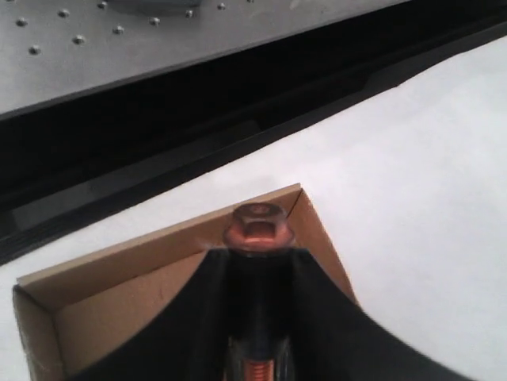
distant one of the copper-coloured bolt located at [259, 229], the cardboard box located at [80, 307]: the cardboard box
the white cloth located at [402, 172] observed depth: 31 cm
